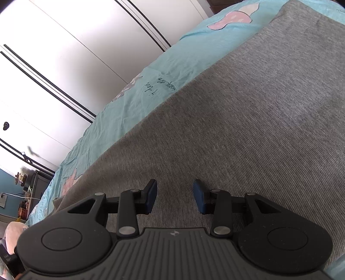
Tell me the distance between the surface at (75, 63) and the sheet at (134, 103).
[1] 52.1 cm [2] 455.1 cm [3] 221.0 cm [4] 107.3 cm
4
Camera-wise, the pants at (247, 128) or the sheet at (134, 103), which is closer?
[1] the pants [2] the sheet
1
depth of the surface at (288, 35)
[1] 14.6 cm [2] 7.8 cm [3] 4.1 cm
1
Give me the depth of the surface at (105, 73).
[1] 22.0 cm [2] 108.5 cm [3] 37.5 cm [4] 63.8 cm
2
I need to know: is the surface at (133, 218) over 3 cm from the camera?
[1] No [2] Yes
2
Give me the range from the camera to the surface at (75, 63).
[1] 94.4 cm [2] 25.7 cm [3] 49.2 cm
1
